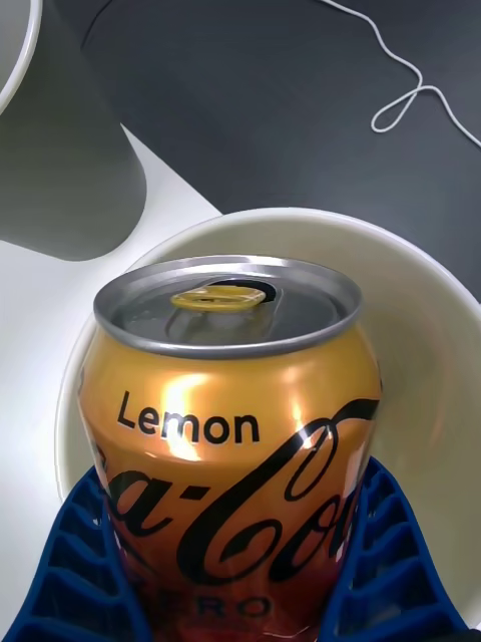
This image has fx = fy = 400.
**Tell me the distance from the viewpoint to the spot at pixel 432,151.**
about 44.7 centimetres

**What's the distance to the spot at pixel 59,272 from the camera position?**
about 46.3 centimetres

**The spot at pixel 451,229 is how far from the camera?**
about 42.4 centimetres

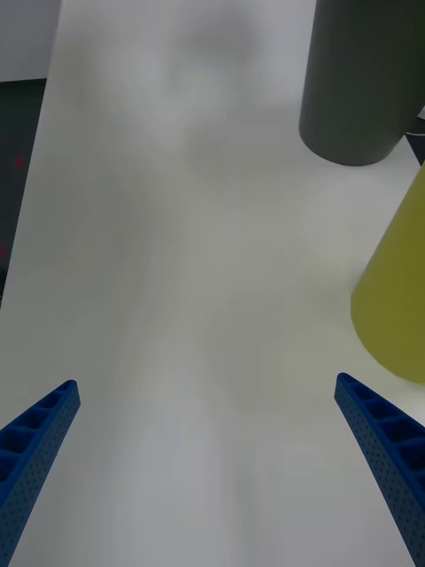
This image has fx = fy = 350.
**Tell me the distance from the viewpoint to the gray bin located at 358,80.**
about 41.7 centimetres

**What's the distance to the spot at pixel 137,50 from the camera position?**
about 68.7 centimetres

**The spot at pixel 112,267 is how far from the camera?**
about 45.0 centimetres

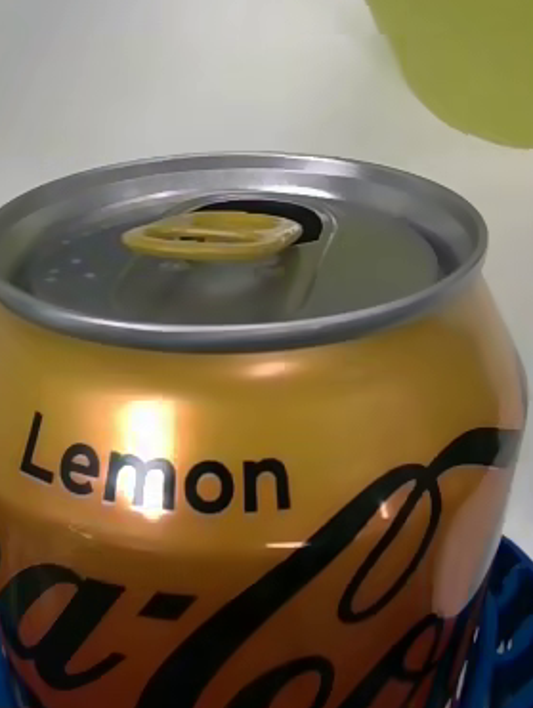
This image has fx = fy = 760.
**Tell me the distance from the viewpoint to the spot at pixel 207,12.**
about 43.7 centimetres

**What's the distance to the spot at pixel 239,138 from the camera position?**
about 41.7 centimetres

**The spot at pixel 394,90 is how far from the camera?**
about 39.3 centimetres

